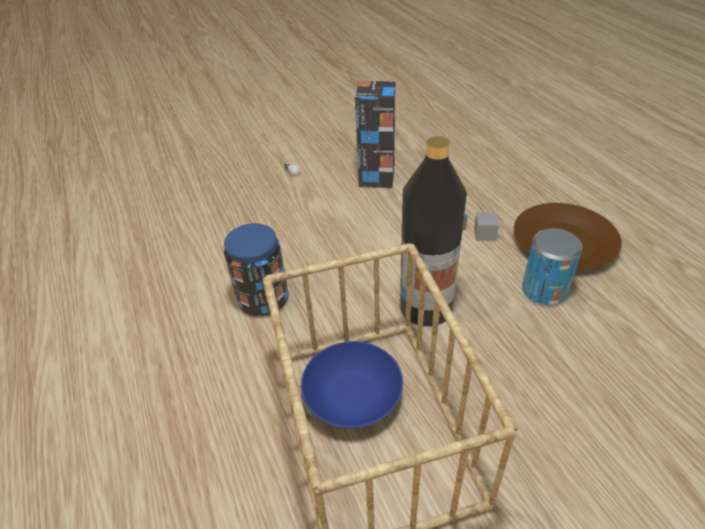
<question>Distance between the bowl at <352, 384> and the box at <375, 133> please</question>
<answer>About 20.2 inches, straight-line.</answer>
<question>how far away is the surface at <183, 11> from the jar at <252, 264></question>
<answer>My estimate is 61.5 inches.</answer>
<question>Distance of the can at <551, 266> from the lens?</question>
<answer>It's roughly 33.4 inches from the lens.</answer>
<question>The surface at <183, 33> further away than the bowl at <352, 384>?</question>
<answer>Yep.</answer>
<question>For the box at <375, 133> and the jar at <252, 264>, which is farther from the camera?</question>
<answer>The box, by depth.</answer>
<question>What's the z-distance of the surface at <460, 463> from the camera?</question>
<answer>Depth: 22.4 inches.</answer>
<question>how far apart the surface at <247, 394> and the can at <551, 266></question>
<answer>I'd say 19.6 inches.</answer>
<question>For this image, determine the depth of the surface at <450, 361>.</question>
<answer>That's 27.7 inches.</answer>
